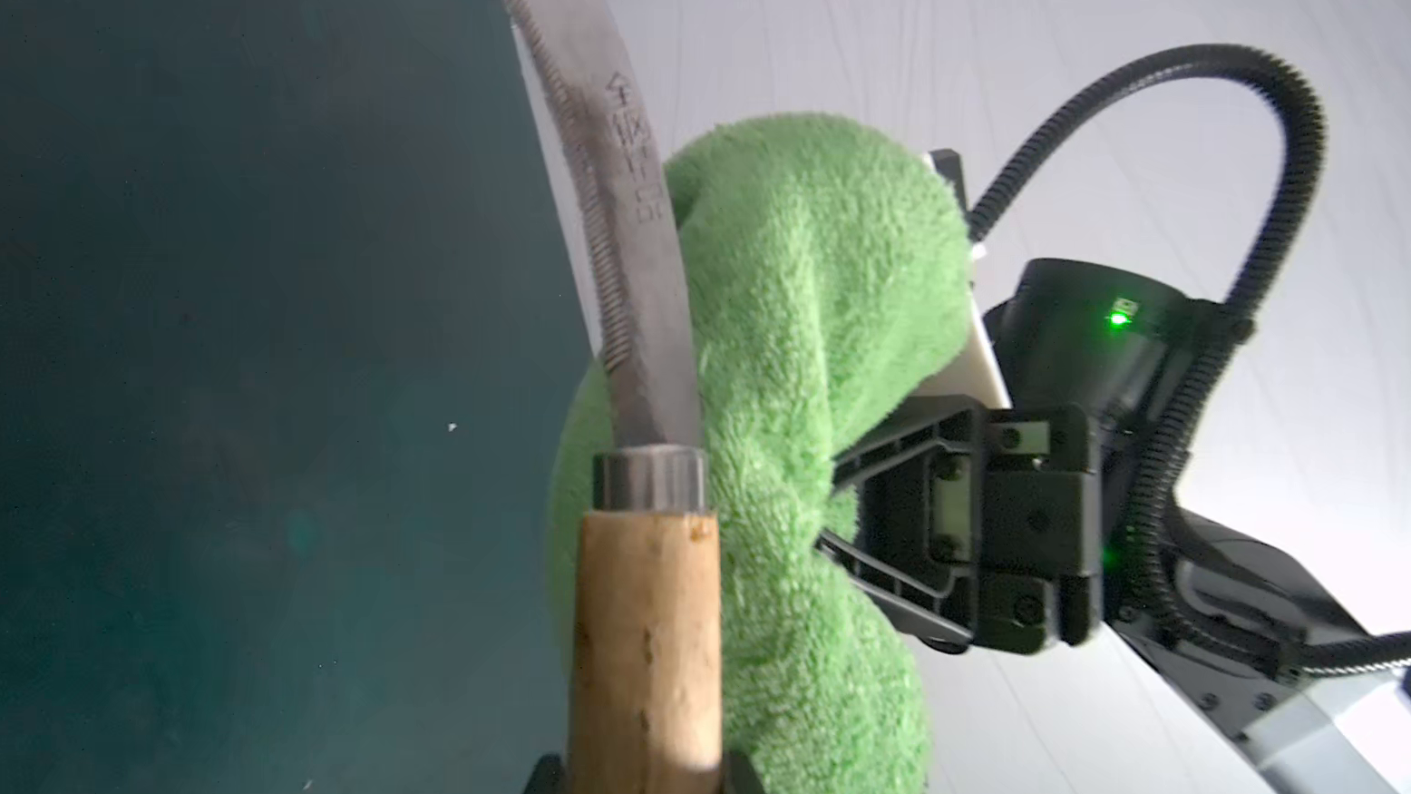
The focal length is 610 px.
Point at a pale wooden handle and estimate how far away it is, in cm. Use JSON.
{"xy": [643, 699], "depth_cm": 6.8}
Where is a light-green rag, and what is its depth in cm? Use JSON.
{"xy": [819, 222], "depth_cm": 12.2}
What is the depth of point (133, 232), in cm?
16.9
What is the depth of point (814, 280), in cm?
12.1
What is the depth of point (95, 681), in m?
0.14
